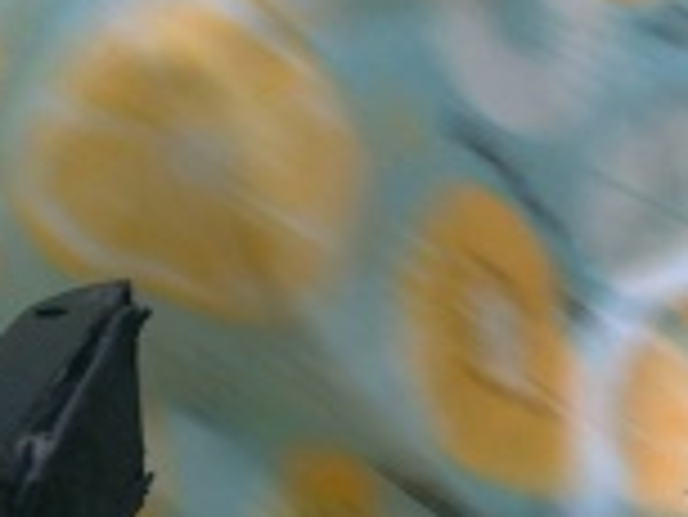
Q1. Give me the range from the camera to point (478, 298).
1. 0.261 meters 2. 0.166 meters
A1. 2

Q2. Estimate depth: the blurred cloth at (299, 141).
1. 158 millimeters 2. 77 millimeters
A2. 1

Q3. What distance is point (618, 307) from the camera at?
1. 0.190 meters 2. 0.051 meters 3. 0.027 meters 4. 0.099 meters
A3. 1

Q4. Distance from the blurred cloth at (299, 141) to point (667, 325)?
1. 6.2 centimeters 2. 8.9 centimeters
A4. 2

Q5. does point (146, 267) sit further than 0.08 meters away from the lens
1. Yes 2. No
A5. 1

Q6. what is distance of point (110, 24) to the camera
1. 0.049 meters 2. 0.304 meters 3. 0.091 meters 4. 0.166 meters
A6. 4

